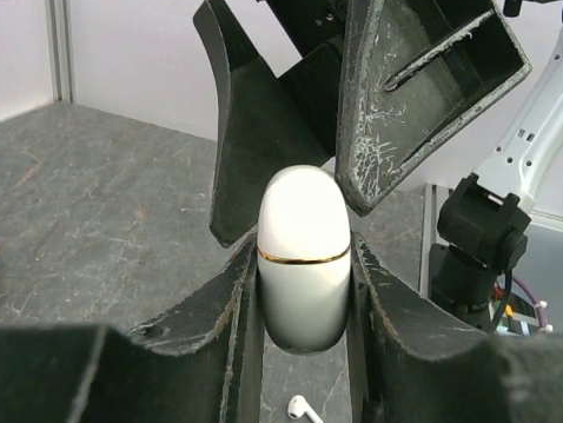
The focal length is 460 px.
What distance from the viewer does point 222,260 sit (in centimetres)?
55.4

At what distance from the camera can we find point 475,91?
14.9cm

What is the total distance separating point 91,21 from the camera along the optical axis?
85.3 centimetres

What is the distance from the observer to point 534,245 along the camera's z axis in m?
0.681

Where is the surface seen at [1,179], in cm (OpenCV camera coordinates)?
(-37.3, -4.3, 63.7)

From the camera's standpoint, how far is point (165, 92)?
34.14 inches

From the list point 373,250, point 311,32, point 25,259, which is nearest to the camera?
point 311,32

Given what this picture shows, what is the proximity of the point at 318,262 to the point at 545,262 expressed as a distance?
0.655 m

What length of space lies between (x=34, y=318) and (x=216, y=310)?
42.4 centimetres

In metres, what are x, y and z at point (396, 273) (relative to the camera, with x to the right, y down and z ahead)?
(0.145, 0.078, 0.577)

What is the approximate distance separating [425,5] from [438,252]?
0.497 m

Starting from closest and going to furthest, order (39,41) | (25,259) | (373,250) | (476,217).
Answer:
(476,217)
(25,259)
(373,250)
(39,41)

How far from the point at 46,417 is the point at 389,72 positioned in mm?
124

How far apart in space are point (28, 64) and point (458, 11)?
88.5cm

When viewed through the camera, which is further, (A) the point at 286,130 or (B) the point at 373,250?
(B) the point at 373,250

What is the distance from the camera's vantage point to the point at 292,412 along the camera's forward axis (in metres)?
0.390

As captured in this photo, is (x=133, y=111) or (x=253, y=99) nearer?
(x=253, y=99)

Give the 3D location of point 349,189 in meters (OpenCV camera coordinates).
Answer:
(0.018, -0.006, 0.121)

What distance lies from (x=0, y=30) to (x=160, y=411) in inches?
35.47

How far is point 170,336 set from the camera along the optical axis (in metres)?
0.075

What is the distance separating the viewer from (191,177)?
2.338ft

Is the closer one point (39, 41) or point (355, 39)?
point (355, 39)

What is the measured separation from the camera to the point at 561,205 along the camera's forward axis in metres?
0.753
